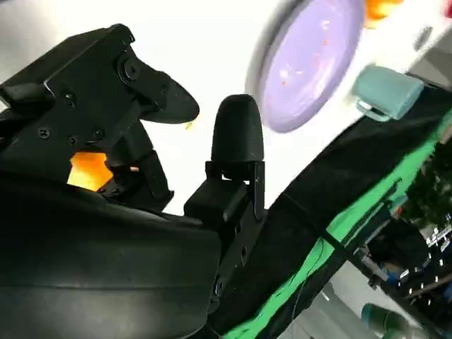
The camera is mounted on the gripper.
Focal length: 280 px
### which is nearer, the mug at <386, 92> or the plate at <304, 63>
The plate

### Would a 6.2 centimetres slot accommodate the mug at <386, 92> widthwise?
No

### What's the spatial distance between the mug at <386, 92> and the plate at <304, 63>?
22.6 centimetres

